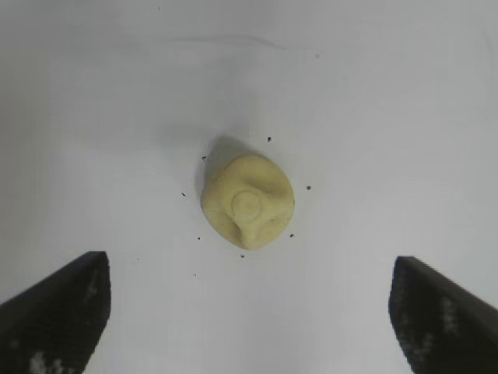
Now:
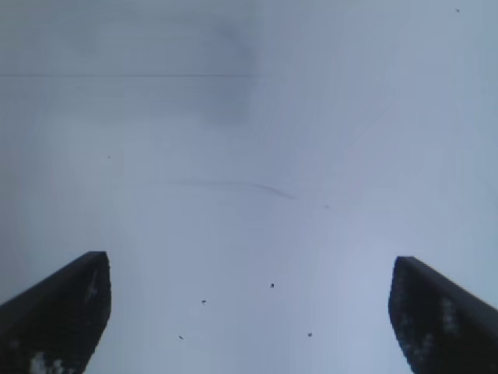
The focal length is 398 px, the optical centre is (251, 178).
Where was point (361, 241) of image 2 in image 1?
[356, 83]
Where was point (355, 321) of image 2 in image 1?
[353, 165]
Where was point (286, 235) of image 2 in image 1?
[280, 81]
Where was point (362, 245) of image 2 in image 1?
[356, 87]
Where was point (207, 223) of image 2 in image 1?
[202, 72]
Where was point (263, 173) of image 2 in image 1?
[254, 18]
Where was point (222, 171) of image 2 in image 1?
[214, 18]
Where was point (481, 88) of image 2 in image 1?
out of view
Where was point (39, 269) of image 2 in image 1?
[43, 124]
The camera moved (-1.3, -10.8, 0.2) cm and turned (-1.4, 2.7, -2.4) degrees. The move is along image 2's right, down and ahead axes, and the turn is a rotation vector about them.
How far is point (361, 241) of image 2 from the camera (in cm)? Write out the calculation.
In image 1: (356, 83)
Lens distortion: small
Corrected for the turn = (356, 83) rotated by (1.4, -2.7, 2.4) degrees = (341, 78)
Parallax in y = 78 - 241 = -163 px
Pixels from centre = 78 - 178 = -100 px
Depth = (focal length * move down - pixels from centre * move ahead) / parallax = (398 * (-10.8) - (-100) * 0.2) / (-163) = (-4298.4 - (-20)) / (-163) = -4278.4 / (-163) = 26.2 cm
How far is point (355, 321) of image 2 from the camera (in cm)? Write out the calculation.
In image 1: (353, 165)
Lens distortion: small
Corrected for the turn = (353, 165) rotated by (1.4, -2.7, 2.4) degrees = (334, 159)
Parallax in y = 159 - 321 = -162 px
Pixels from centre = 159 - 178 = -19 px
Depth = (focal length * move down - pixels from centre * move ahead) / parallax = (398 * (-10.8) - (-19) * 0.2) / (-162) = (-4298.4 - (-3.8)) / (-162) = -4294.6 / (-162) = 26.5 cm
